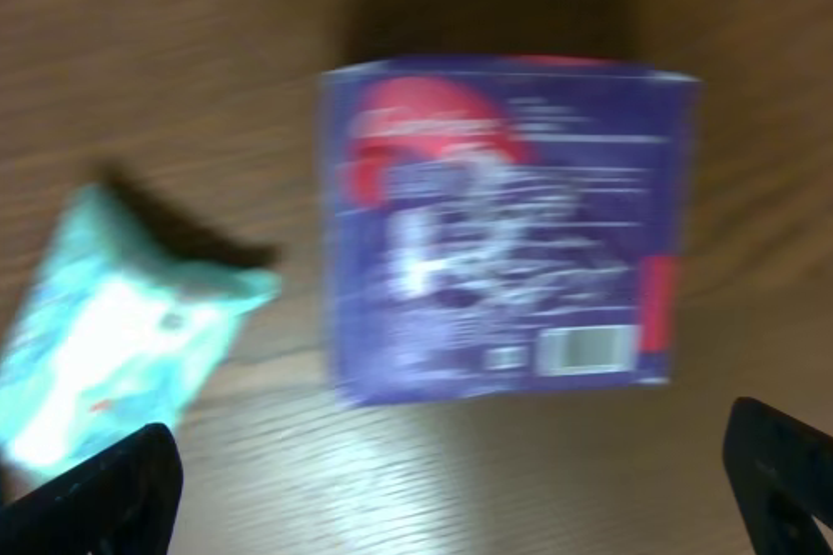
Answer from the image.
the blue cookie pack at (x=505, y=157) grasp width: 0.12 meters
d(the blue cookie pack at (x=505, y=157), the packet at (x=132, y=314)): 0.15 meters
